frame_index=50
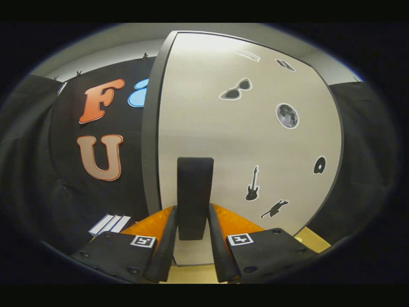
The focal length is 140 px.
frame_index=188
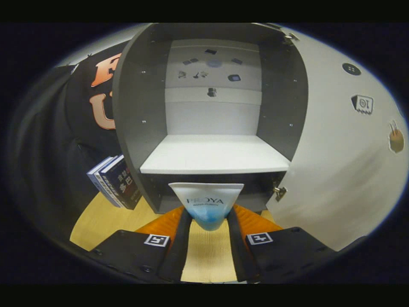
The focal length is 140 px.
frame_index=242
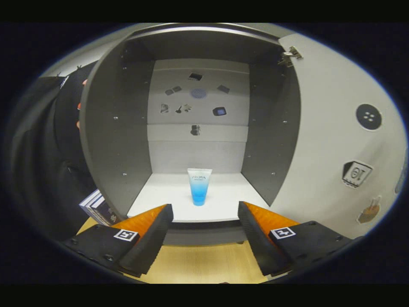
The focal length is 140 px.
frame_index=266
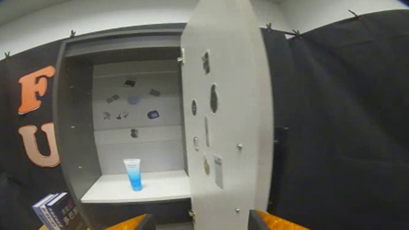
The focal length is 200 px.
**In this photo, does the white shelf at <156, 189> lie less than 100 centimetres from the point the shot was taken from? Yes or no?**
yes

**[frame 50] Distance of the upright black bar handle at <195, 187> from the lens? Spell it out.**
thirteen centimetres

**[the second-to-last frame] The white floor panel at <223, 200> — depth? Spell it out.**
thirty-eight centimetres

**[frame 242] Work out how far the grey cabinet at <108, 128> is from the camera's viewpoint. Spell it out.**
twenty-four centimetres

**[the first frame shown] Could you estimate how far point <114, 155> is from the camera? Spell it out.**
sixty centimetres

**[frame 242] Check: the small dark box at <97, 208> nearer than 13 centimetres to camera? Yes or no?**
no

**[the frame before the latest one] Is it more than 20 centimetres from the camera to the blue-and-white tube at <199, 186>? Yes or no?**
yes

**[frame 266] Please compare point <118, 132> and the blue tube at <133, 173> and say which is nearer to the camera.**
the blue tube at <133, 173>

